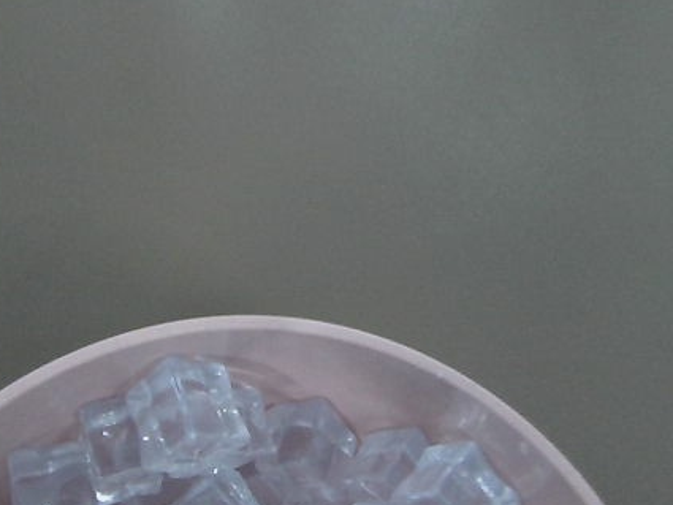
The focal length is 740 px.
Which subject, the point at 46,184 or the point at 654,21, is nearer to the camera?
the point at 46,184

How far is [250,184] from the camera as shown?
0.945 ft

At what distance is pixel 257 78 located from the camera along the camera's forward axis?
30.1cm

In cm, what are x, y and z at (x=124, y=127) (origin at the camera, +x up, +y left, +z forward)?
(4.9, 8.4, 28.9)

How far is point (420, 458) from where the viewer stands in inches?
7.84

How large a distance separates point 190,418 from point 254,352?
0.92 inches

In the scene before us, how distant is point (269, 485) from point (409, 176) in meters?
0.140

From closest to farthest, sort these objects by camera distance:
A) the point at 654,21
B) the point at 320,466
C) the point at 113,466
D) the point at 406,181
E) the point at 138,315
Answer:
1. the point at 113,466
2. the point at 320,466
3. the point at 138,315
4. the point at 406,181
5. the point at 654,21

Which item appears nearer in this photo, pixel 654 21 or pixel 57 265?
pixel 57 265

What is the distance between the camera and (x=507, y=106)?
31.0 cm

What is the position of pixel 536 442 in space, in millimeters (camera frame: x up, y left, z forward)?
(-69, -72, 269)

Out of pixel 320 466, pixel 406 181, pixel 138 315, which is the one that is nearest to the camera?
pixel 320 466

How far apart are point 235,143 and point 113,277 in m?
0.071

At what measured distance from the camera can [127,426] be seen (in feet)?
0.608

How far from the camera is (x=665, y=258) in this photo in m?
0.299

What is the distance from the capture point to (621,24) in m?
0.327

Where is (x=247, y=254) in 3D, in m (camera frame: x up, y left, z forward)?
(-0.001, 0.034, 0.280)

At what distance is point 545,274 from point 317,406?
12.5 cm

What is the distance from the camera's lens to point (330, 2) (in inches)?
12.37

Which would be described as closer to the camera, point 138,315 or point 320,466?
point 320,466

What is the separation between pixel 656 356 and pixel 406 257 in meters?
0.103

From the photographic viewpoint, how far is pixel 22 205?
27.6 cm

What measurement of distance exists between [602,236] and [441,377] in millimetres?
148
